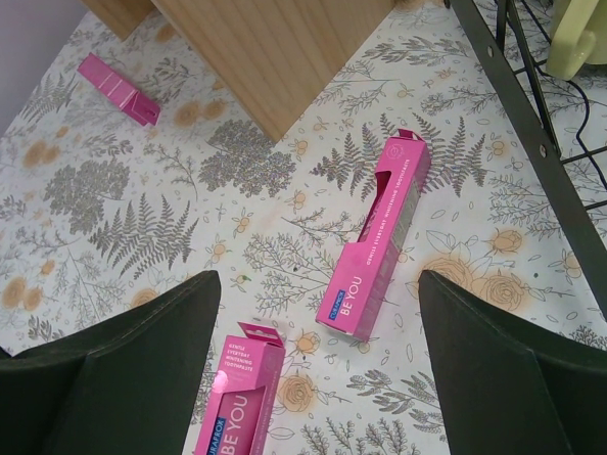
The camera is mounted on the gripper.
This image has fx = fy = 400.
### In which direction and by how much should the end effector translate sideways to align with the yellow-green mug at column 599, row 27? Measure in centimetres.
I'd say 18.5 centimetres to the right.

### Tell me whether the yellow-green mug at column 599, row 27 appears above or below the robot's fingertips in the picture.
In the picture, the yellow-green mug at column 599, row 27 is above the robot's fingertips.

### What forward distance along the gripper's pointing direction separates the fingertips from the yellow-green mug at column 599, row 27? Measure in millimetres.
Still 191 millimetres.

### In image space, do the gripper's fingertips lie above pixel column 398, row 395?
Yes.

